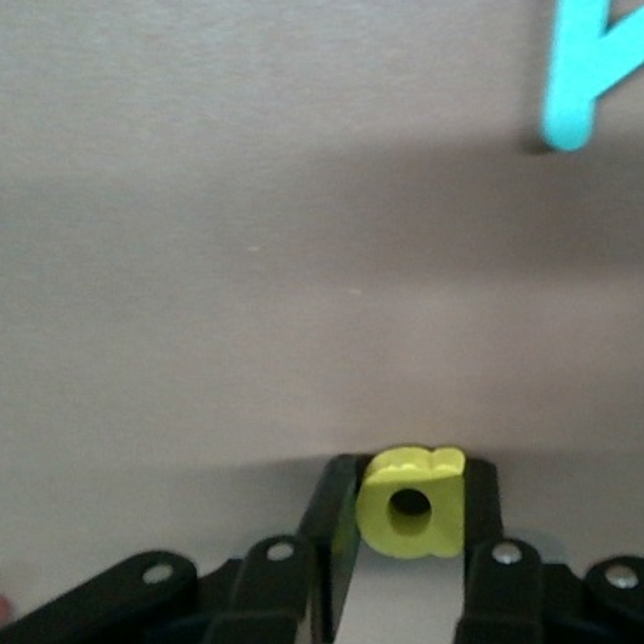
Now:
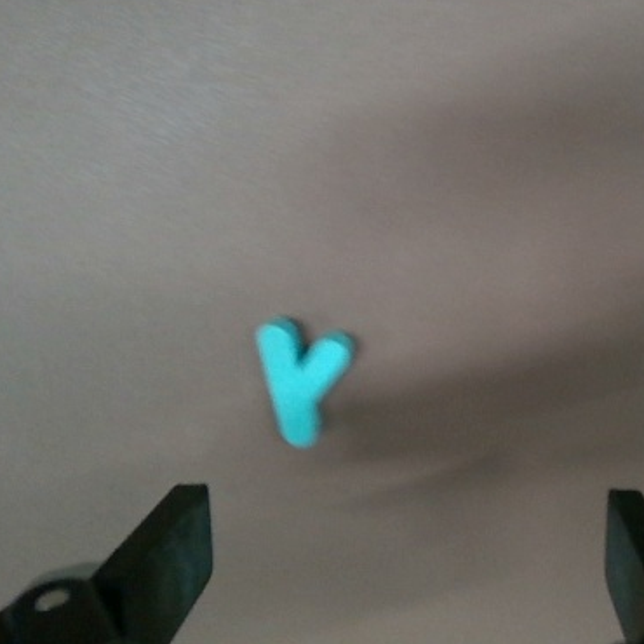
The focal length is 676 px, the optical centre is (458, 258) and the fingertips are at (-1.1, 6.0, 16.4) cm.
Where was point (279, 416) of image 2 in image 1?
[547, 93]
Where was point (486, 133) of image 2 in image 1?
out of view
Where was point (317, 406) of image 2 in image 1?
[597, 100]
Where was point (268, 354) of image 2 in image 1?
[572, 2]
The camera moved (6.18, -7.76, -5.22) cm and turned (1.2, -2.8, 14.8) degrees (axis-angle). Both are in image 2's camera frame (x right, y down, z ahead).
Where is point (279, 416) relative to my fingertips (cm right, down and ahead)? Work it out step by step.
In image 1: (547, 93)
Lens distortion: small
Corrected for the turn = (547, 93) rotated by (-1.2, 2.8, -14.8) degrees = (536, 85)
Disparity in y = 85 - 416 = -331 px
Pixels from centre = 85 - 258 = -173 px
Depth = (focal length · move down - pixels from centre · move ahead) / disparity = (676 · (-7.76) - (-173) · (-5.22)) / (-331) = (-5245.76 - 903.06) / (-331) = -6148.82 / (-331) = 18.6 cm
Right of the camera = (x - centre x) · depth / focal length = (279 - 458) · 18.6 / 676 = -4.9 cm
Down from the camera = (y - centre y) · depth / focal length = (416 - 258) · 18.6 / 676 = 4.3 cm
From the fingertips = (right, down, depth) - fingertips = (-4.9, 4.3, 18.6) - (-1.1, 6.0, 16.4) = (-3.8, -1.7, 2.2) cm
Between the fingers? no
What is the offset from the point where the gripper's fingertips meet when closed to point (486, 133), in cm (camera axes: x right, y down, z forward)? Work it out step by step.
In image 1: out of view, so can't triangulate
Depth by eye ≈ 17.1 cm
Right of the camera = (x - centre x) · depth / focal length = (486 - 458) · 17.1 / 676 = 0.7 cm
Down from the camera = (y - centre y) · depth / focal length = (133 - 258) · 17.1 / 676 = -3.2 cm
From the fingertips = (right, down, depth) - fingertips = (0.7, -3.2, 17.1) - (-1.1, 6.0, 16.4) = (1.8, -9.2, 0.7) cm
Between the fingers? no
